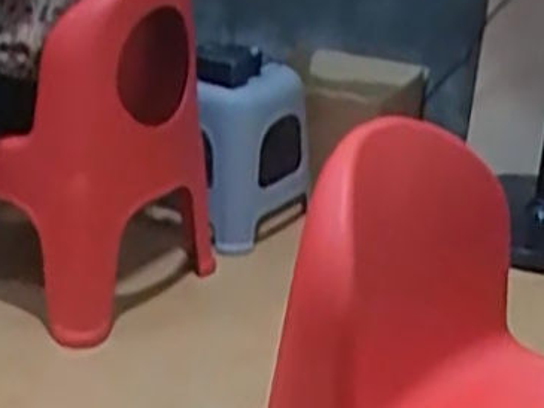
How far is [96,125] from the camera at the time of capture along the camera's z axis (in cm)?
159.2

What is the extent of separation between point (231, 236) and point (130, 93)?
47.4 centimetres

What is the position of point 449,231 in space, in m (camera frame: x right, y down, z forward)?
(0.173, 0.027, 1.037)

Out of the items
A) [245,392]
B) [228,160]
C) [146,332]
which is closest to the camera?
[245,392]

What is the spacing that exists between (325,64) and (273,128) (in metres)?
0.389

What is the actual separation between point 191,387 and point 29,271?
0.463 m

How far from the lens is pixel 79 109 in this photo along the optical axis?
5.201ft

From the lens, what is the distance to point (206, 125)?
204.3 cm

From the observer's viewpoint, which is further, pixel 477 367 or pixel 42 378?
pixel 42 378

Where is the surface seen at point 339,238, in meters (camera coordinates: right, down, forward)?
(0.059, 0.031, 0.929)

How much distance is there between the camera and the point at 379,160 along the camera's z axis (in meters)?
1.011

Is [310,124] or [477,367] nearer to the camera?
[477,367]

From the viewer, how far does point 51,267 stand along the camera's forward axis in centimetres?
159.7

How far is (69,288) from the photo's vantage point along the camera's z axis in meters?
1.616

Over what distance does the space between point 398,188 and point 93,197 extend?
72.1cm

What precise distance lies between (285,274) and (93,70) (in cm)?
57.2

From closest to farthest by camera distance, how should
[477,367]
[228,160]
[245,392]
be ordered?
1. [477,367]
2. [245,392]
3. [228,160]

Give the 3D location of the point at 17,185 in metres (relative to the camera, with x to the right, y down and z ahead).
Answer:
(-0.392, -0.029, 1.616)

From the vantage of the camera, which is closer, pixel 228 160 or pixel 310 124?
pixel 228 160

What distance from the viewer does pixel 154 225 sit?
2036 mm

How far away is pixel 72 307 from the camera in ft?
5.321

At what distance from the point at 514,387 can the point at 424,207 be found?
202 millimetres

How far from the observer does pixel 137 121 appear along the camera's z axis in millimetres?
1603
